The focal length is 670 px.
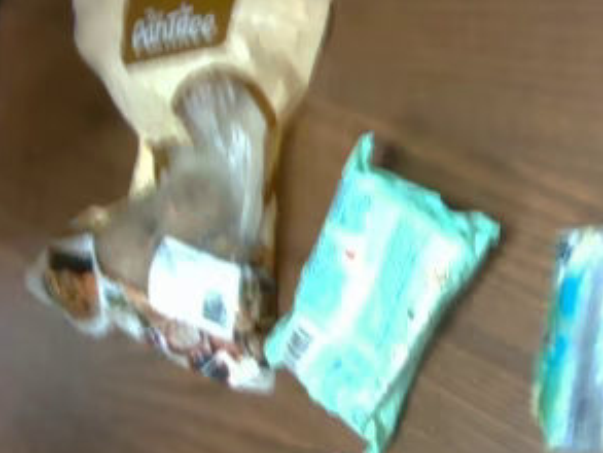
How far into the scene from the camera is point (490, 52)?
28.1 cm

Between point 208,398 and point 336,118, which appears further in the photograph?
point 208,398

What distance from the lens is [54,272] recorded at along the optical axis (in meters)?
0.384

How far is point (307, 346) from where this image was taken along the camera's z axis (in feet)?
1.017

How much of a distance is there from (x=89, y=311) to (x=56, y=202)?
0.126 metres

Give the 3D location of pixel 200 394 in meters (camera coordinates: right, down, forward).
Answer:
(-0.055, 0.095, 0.384)

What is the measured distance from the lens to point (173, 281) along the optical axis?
1.137ft

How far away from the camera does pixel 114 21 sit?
1.212 ft

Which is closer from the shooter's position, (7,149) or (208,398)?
(208,398)

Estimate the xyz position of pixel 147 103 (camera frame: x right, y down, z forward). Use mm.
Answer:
(-78, -64, 365)

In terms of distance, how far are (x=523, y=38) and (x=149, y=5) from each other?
0.192 m

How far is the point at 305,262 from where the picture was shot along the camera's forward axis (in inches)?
13.37

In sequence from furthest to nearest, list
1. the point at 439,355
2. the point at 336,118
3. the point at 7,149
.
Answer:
the point at 7,149
the point at 336,118
the point at 439,355

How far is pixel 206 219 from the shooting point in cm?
34.4

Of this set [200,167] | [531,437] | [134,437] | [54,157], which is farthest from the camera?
[54,157]

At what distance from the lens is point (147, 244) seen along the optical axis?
35.9cm

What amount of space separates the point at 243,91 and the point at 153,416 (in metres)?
0.204

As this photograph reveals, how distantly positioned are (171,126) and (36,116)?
18.1 centimetres

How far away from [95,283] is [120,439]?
0.109 metres

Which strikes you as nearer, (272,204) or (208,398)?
(272,204)

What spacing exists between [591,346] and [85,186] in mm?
348

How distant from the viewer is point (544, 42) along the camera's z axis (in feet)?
0.871

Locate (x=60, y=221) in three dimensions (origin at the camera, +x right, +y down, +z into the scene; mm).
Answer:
(-159, -3, 476)
